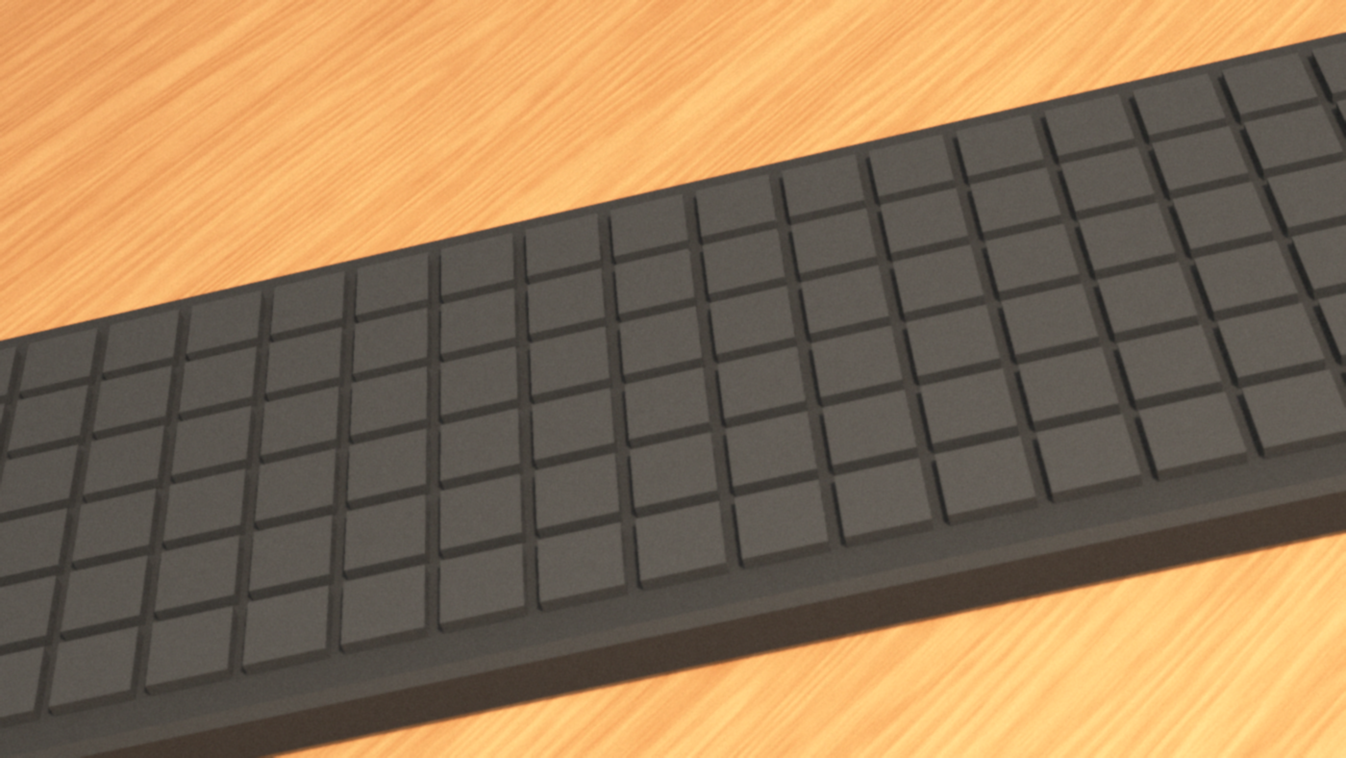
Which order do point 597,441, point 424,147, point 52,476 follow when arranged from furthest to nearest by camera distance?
1. point 424,147
2. point 52,476
3. point 597,441

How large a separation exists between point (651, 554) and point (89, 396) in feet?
0.48

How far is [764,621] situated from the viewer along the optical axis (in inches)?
17.33

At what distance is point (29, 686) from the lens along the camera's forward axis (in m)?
0.46

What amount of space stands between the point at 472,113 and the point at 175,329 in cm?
10.4

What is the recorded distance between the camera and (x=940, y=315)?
1.570 feet

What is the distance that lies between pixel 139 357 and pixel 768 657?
16.5 centimetres

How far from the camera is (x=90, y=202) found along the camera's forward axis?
23.91 inches

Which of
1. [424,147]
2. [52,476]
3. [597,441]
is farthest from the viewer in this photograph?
[424,147]

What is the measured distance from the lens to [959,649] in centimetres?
43.8

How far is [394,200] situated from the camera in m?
0.58

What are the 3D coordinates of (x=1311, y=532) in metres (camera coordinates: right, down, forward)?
(0.114, 0.027, 0.435)

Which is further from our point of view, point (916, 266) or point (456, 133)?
point (456, 133)

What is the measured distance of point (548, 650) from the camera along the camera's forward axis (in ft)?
1.45

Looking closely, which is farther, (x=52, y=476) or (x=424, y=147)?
(x=424, y=147)

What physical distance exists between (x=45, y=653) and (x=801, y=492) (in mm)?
149

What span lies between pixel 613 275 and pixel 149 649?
12.5cm

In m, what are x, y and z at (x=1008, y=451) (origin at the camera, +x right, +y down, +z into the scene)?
(0.061, 0.013, 0.447)

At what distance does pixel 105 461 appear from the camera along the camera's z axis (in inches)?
19.87

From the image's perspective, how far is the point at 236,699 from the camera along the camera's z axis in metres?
0.45

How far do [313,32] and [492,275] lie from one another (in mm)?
150

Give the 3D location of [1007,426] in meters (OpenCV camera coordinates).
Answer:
(0.062, 0.009, 0.452)

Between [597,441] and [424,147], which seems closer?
[597,441]
